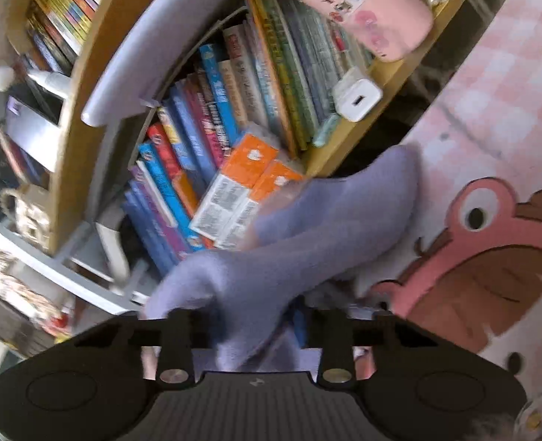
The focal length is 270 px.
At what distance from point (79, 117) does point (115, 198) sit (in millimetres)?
181

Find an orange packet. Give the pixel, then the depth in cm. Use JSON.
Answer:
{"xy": [242, 190], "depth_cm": 32.1}

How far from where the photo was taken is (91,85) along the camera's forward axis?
0.254 metres

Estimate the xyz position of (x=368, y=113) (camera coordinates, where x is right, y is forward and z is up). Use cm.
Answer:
(9.6, 24.5, 10.4)

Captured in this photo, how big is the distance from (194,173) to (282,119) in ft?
0.476

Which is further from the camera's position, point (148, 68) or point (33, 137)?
point (33, 137)

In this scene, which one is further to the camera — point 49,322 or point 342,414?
point 49,322

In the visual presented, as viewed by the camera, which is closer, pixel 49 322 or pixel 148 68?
pixel 148 68

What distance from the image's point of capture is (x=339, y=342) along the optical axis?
7.1cm

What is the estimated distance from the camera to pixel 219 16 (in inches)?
10.32

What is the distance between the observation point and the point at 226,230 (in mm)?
353

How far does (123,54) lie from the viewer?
0.609 ft

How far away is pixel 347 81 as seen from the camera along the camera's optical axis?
0.825 feet

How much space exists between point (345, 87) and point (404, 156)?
10.0 centimetres

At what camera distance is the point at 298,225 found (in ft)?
0.757

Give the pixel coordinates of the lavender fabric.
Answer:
[264,279]

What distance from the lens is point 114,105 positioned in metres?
0.229

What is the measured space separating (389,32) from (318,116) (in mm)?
139

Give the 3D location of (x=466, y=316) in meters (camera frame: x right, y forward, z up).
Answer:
(0.105, 0.114, -0.049)
